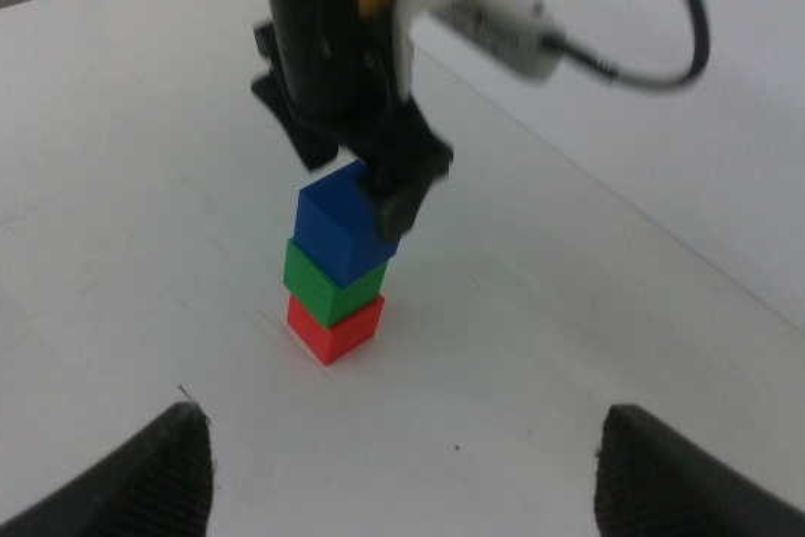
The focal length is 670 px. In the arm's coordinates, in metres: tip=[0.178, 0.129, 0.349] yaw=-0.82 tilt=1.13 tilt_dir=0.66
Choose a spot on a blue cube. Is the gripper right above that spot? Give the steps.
Blue cube: at (334, 231)
Spot straight below the gripper: below the picture
Offset right in the picture ≈ 0.004 m
Offset up in the picture ≈ 0.240 m
Picture right, in the arm's axes = (cos(yaw), sin(yaw)) = (cos(-0.82), sin(-0.82)) = (0.682, -0.731)
Picture up, in the arm's axes = (-sin(yaw), cos(yaw)) = (0.731, 0.682)
Move = offset right × picture right + offset up × picture up = 0.004 × (0.682, -0.731) + 0.240 × (0.731, 0.682) = (0.178, 0.161) m
Goal = tip + move = (0.178, 0.129) + (0.178, 0.161) = (0.356, 0.290) m
Length of the move = √(0.178² + 0.161²) = 0.240 m
Lined up (within 0.02 m)? 0.240 ≥ 0.02, so no
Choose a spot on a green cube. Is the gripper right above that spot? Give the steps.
Green cube: at (331, 300)
Spot straight below the gripper: below the picture
Offset right in the picture ≈ 0.010 m
Offset up in the picture ≈ 0.237 m
Picture right, in the arm's axes = (cos(yaw), sin(yaw)) = (cos(-0.82), sin(-0.82)) = (0.682, -0.731)
Picture up, in the arm's axes = (-sin(yaw), cos(yaw)) = (0.731, 0.682)
Move = offset right × picture right + offset up × picture up = 0.010 × (0.682, -0.731) + 0.237 × (0.731, 0.682) = (0.180, 0.154) m
Goal = tip + move = (0.178, 0.129) + (0.180, 0.154) = (0.358, 0.283) m
Length of the move = √(0.180² + 0.154²) = 0.237 m
Lined up (within 0.02 m)? 0.237 ≥ 0.02, so no
